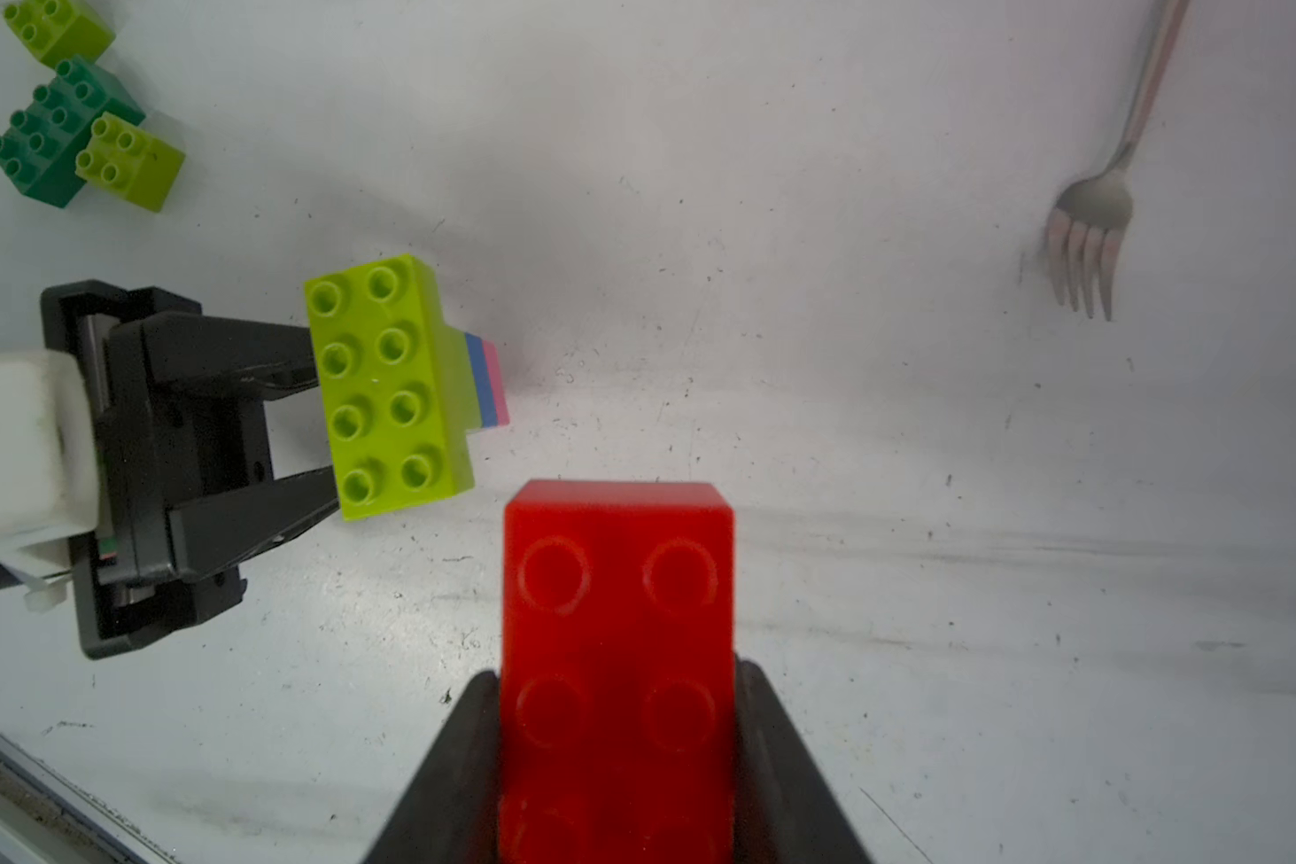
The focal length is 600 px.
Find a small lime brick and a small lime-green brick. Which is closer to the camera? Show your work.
Small lime brick: at (397, 381), depth ≈ 16.7 cm
Small lime-green brick: at (131, 164), depth ≈ 28.8 cm
Depths: 16.7 < 28.8
Closer: small lime brick
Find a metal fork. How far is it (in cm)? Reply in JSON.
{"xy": [1093, 208], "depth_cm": 24.4}
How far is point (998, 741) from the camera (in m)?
0.230
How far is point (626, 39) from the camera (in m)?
0.280
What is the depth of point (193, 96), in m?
0.309
